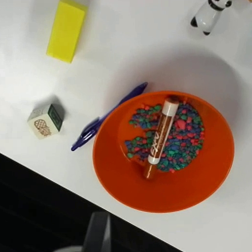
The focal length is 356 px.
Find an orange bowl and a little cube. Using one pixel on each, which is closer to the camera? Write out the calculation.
Orange bowl: pixel (161, 196), depth ~ 50.5 cm
Little cube: pixel (46, 121), depth ~ 44.9 cm
Comparison: 44.9 < 50.5
Answer: little cube
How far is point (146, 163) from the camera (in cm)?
50.7
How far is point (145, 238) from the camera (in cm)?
164.1
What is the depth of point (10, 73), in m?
0.442
